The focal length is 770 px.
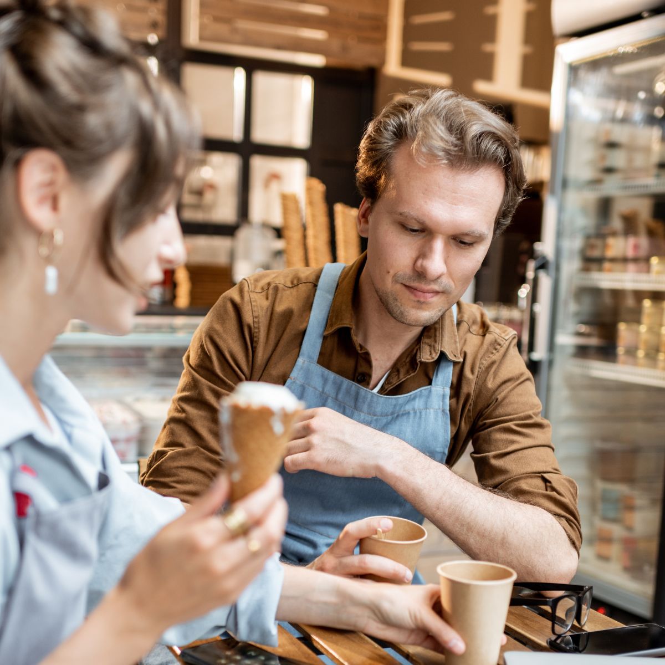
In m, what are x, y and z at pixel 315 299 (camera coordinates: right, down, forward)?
(-0.04, -0.07, 1.67)

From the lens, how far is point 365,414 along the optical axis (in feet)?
5.27

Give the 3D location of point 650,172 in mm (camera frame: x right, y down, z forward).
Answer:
(1357, -685, 3279)

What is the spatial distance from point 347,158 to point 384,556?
4884 millimetres

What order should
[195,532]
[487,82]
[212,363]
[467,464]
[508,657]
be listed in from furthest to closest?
1. [487,82]
2. [467,464]
3. [212,363]
4. [508,657]
5. [195,532]

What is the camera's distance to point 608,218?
354cm

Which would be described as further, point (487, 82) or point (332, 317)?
point (487, 82)

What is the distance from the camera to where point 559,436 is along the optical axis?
11.9 feet

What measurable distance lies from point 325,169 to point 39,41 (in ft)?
16.5

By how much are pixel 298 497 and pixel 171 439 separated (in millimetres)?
302

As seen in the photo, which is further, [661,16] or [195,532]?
[661,16]

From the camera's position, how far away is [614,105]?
11.3 ft

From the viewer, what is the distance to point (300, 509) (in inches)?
63.4

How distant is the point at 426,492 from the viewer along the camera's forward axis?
1363mm

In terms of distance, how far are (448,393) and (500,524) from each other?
0.36 meters

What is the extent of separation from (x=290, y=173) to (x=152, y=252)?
198 inches

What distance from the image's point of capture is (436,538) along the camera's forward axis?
2.76 m

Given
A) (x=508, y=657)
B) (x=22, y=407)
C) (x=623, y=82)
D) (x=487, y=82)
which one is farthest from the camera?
(x=487, y=82)

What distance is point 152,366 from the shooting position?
255 centimetres

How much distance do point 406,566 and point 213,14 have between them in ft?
15.0

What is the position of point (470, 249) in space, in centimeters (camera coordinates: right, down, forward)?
(28, -17, 156)

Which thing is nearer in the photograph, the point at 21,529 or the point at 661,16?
the point at 21,529

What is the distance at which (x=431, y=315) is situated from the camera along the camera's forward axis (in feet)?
5.11
